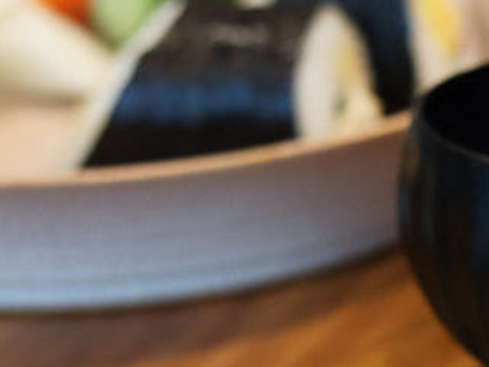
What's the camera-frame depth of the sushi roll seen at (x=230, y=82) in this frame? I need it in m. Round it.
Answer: 0.65
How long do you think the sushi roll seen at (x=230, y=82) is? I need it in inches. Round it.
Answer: 3
